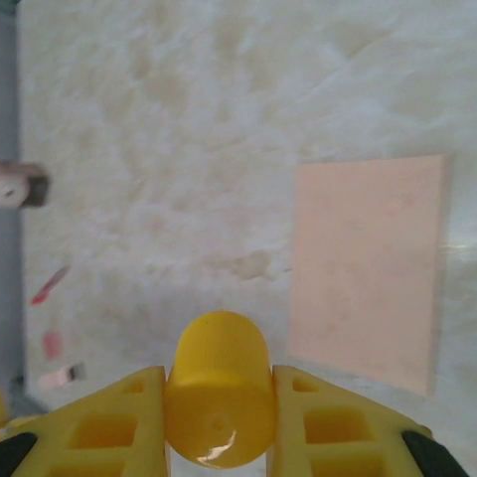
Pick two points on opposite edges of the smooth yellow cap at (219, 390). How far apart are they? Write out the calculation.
Physical size: about 2.3 cm
Opposite edges: (165, 390), (274, 390)
Size in the image = 274 - 165 = 109 px
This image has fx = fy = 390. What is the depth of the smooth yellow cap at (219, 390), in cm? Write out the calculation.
Depth = focal length * physical size / size in the image = 390 * 2.3 / 109 = 8.2 cm
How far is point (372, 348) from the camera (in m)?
0.286
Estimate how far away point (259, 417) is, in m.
0.078
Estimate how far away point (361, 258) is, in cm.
28.9
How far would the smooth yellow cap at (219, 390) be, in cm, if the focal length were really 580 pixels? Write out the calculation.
Depth = focal length * physical size / size in the image = 580 * 2.3 / 109 = 12.2 cm
